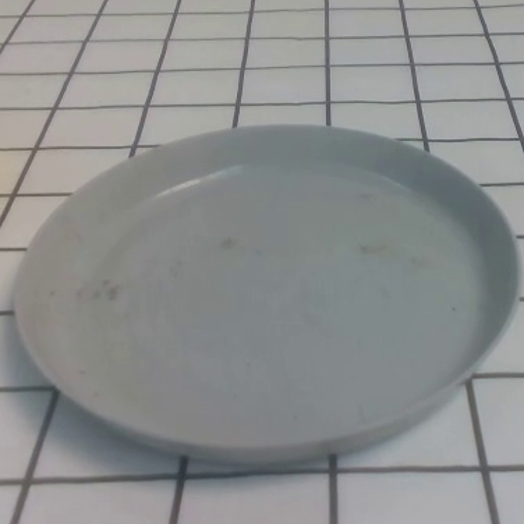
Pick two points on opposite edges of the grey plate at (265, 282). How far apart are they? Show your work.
Physical span ≈ 18.7 cm
Opposite edges: (13, 295), (519, 295)
Span in pixels = 519 - 13 = 506 px
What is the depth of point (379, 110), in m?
0.453
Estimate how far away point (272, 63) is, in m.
0.494
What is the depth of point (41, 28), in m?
0.529
